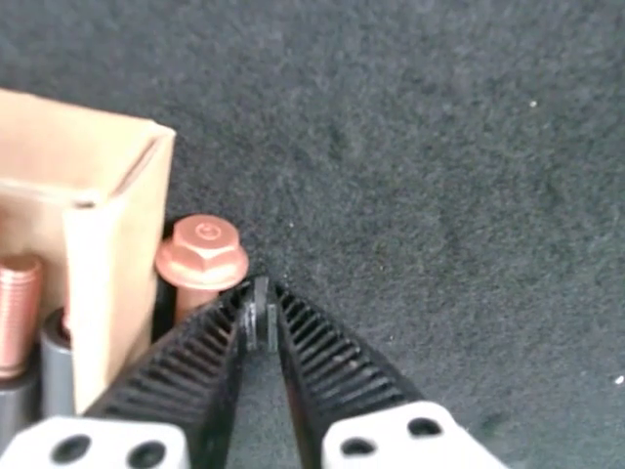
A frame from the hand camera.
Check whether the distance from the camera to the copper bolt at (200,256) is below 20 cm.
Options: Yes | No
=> Yes
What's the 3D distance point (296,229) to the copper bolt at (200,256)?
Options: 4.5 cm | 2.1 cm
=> 4.5 cm
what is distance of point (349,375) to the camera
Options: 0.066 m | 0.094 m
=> 0.094 m
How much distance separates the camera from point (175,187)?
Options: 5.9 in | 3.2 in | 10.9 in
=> 5.9 in
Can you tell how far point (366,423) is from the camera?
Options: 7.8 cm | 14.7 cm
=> 7.8 cm
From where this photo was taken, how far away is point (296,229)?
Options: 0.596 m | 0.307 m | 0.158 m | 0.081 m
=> 0.158 m
